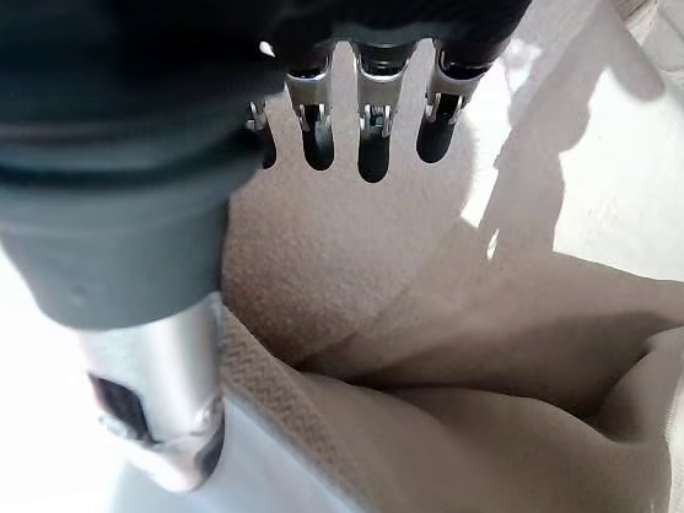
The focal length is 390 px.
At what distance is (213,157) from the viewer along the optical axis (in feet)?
0.248

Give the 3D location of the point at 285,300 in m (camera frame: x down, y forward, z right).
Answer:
(0.035, 0.304, -0.045)

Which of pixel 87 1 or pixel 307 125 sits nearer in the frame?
pixel 87 1

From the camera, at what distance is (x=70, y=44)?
0.208 ft

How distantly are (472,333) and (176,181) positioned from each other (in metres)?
0.328

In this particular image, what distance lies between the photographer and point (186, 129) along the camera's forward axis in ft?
0.213

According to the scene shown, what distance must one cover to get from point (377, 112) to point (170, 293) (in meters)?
0.119

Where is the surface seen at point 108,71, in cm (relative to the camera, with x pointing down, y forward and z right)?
(-3.2, 6.6, -4.0)

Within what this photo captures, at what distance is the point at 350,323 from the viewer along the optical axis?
319 millimetres

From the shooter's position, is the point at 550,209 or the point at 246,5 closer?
the point at 246,5

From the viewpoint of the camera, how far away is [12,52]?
6.3cm

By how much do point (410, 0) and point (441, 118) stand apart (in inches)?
4.07

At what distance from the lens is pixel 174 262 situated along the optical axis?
9.3cm

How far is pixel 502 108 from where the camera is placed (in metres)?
0.334

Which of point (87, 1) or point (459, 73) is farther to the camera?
point (459, 73)

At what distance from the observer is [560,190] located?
0.359 metres

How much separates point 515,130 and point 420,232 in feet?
0.395

